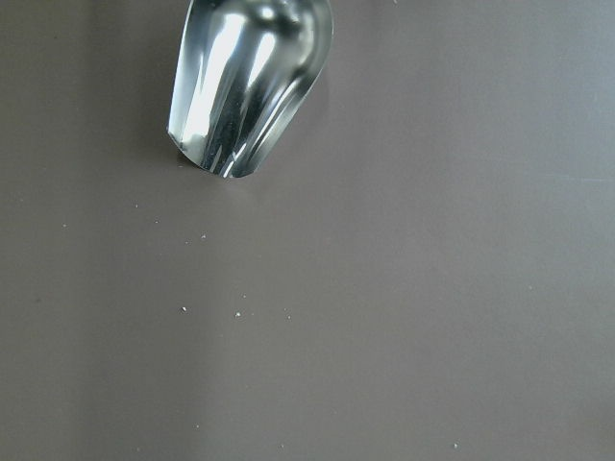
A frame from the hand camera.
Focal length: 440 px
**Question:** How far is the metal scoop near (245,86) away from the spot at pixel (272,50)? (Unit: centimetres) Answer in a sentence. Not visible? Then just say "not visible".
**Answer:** Measured in 3D, the distance from the metal scoop near (245,86) to the spot at pixel (272,50) is 3.1 cm.

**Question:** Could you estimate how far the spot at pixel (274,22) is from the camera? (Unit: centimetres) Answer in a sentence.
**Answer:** The distance from the camera to the spot at pixel (274,22) is 30.4 cm.

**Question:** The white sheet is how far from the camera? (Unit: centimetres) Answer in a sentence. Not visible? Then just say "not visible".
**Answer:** not visible

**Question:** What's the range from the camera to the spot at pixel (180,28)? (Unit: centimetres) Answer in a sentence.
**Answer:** From the viewpoint of this photo, the spot at pixel (180,28) is 32.8 cm away.

